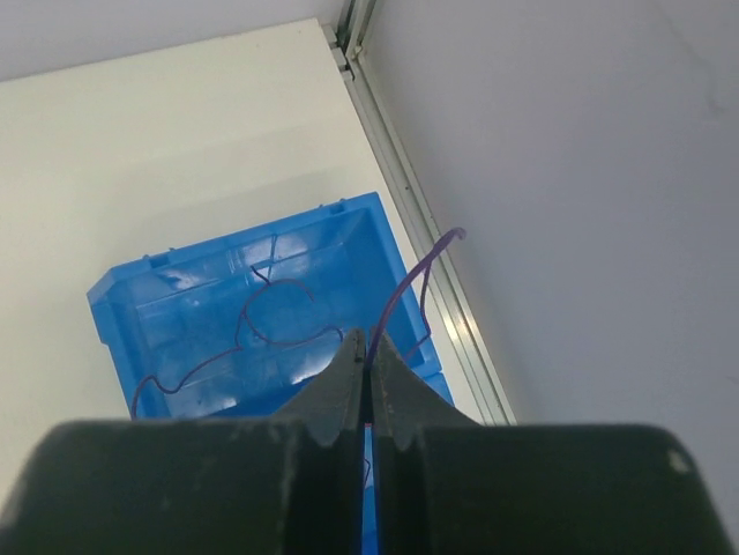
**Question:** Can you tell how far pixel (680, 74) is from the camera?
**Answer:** 9.1 in

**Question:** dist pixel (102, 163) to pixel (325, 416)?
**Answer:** 17.3 in

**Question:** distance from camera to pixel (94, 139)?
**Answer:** 16.5 in

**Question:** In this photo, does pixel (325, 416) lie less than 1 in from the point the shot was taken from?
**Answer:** no

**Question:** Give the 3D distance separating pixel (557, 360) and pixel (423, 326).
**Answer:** 5.8 in

